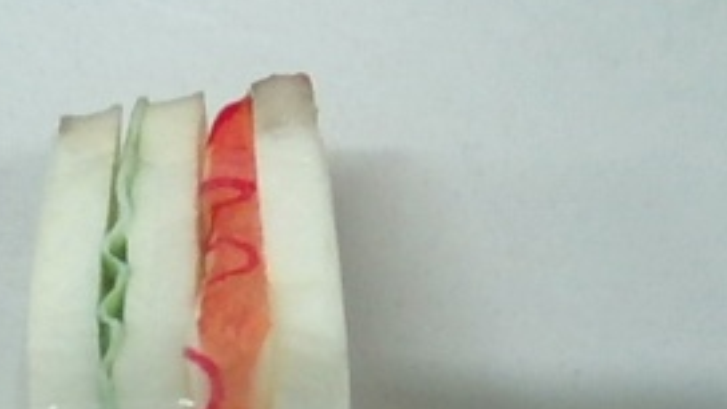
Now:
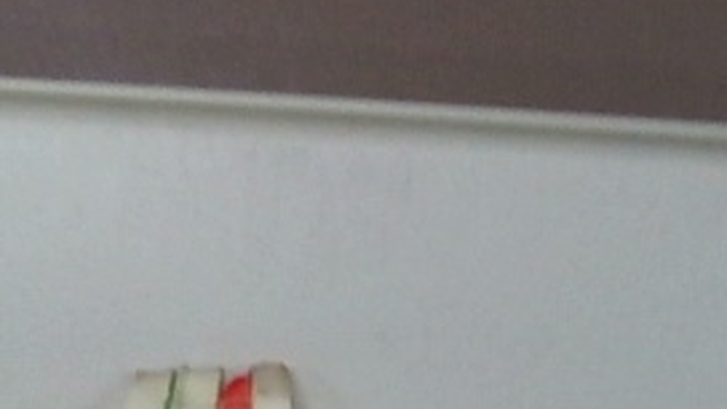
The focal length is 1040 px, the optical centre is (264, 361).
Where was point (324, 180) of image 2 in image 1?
out of view
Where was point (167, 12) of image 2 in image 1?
out of view
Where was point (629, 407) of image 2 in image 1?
out of view
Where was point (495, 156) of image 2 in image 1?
out of view
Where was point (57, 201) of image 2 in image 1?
out of view
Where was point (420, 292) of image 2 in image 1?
out of view
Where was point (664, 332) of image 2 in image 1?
out of view
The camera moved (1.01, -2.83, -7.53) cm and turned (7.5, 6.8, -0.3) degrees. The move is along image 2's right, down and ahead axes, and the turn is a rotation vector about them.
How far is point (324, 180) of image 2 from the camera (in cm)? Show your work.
Same point in image 1: out of view, so can't triangulate
Estimated depth ≈ 31.1 cm
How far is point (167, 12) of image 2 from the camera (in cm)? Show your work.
Same point in image 1: out of view, so can't triangulate
Estimated depth ≈ 31.1 cm
